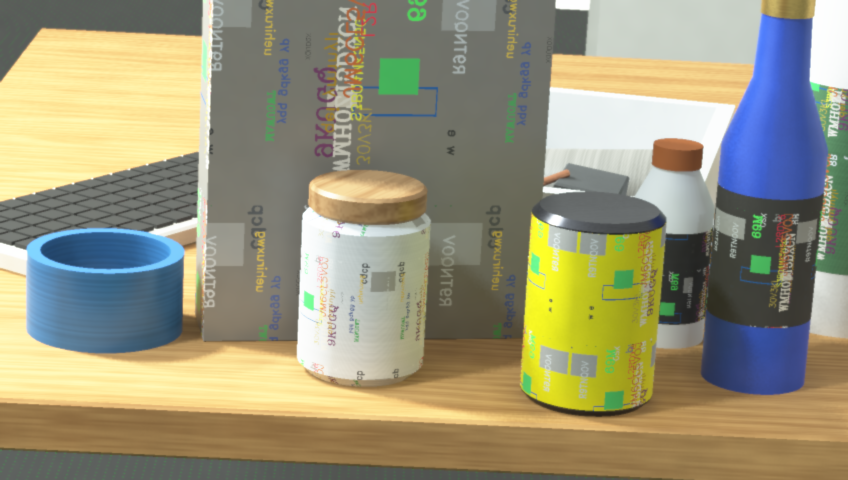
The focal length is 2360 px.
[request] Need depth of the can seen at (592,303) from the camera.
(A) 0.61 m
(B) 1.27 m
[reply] (B)
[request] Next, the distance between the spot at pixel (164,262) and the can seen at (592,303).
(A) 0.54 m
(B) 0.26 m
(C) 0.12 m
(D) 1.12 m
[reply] (B)
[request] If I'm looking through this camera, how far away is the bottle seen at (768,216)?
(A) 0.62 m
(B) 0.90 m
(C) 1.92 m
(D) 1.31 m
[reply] (D)
